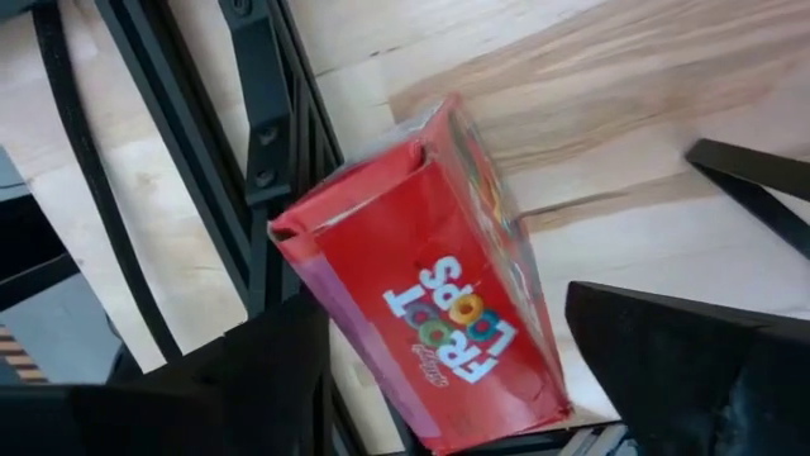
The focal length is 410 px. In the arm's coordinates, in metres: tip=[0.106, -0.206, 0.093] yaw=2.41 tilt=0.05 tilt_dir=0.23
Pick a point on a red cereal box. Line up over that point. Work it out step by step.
Red cereal box: pixel (400, 240)
Going straight down, the gripper lands at: (446, 303)
Error right in the picture ≈ -0.011 m
Error up in the picture ≈ 0.027 m
Picture right, in the arm's axes = (cos(yaw), sin(yaw)) = (cos(2.41), sin(2.41)) = (-0.744, 0.668)
Picture up, in the arm's axes = (-sin(yaw), cos(yaw)) = (-0.668, -0.744)
Move = error right · picture right + error up · picture up = -0.011 · (-0.744, 0.668) + 0.027 · (-0.668, -0.744) = (-0.010, -0.027) m
New position = tip + move = (0.106, -0.206) + (-0.010, -0.027) = (0.096, -0.233) m
Length of the move = √((-0.010)² + (-0.027)²) = 0.029 m
Lined up before moving (within 0.02 m)? 0.029 ≥ 0.02, so no
